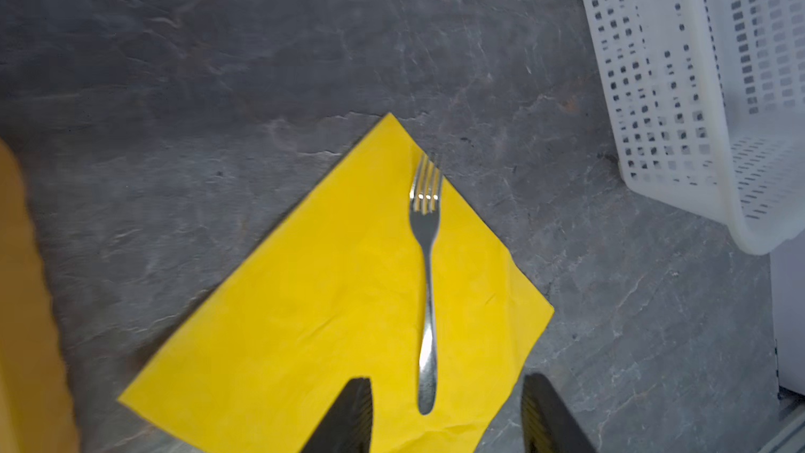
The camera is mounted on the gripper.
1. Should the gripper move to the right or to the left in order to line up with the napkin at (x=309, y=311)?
Left.
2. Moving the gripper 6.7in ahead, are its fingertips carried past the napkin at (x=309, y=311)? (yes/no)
Yes.
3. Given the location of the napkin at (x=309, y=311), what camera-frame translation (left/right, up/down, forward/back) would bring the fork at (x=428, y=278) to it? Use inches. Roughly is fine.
Left by 3in, down by 0in and back by 1in.
